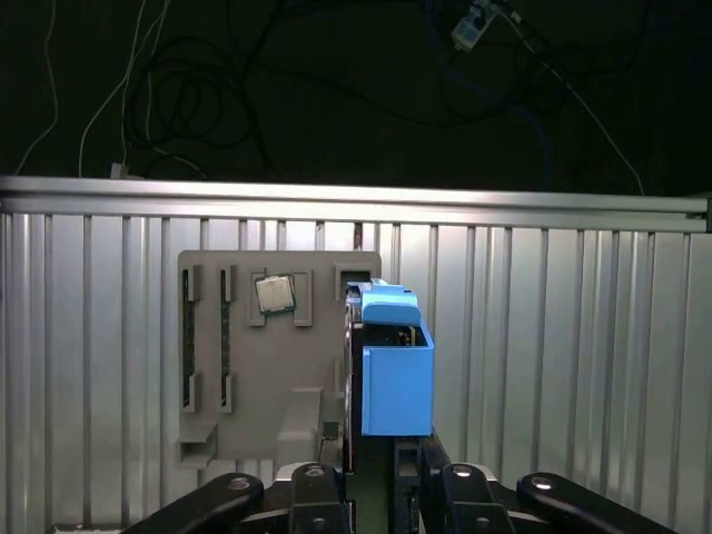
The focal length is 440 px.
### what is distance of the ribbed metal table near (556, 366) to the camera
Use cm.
47.6 centimetres

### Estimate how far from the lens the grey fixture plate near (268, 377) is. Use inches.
17.9 inches

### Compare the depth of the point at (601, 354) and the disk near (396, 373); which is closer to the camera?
the disk near (396, 373)

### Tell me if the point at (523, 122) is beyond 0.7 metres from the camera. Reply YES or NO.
YES

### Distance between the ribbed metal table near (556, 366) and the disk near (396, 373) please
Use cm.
41.8 centimetres

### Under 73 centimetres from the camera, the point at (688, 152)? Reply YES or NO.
NO

